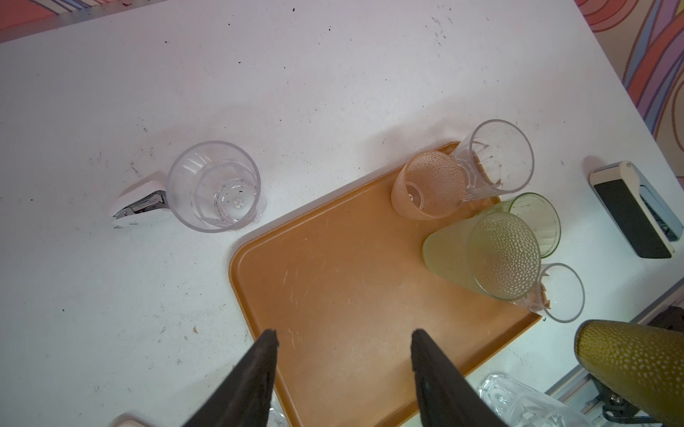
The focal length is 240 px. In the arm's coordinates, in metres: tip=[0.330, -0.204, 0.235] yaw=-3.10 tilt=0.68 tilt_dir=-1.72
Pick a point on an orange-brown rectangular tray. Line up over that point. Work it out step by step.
Orange-brown rectangular tray: at (331, 280)
Going straight down, the gripper lands at: (315, 289)
Error right in the picture ≈ 0.020 m
Error up in the picture ≈ 0.010 m
Picture right, in the arm's axes = (cos(yaw), sin(yaw)) = (cos(-3.10), sin(-3.10)) = (-0.999, -0.042)
Picture up, in the arm's axes = (-sin(yaw), cos(yaw)) = (0.042, -0.999)
Move = error right × picture right + error up × picture up = 0.020 × (-0.999, -0.042) + 0.010 × (0.042, -0.999) = (-0.020, -0.011) m
New position = tip + move = (0.330, -0.204) + (-0.020, -0.011) = (0.310, -0.215) m
Length of the move = √((-0.020)² + (-0.011)²) = 0.023 m
Lined up before the move (within 0.02 m)? 0.023 ≥ 0.02, so no
